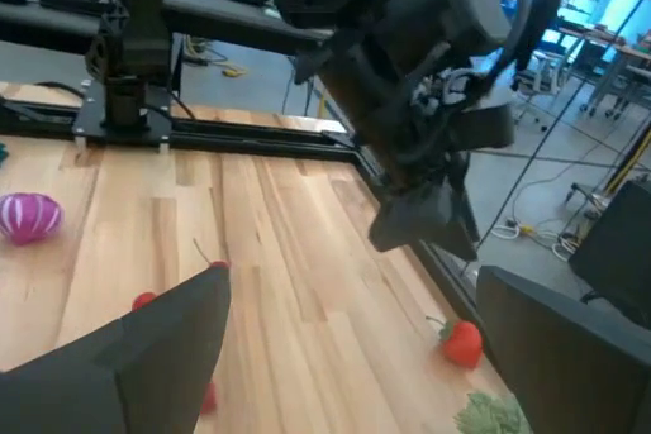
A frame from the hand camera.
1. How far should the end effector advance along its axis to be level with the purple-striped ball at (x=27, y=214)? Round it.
25cm
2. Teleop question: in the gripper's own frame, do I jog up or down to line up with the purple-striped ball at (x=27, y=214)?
down
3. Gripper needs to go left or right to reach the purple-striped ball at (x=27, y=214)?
left
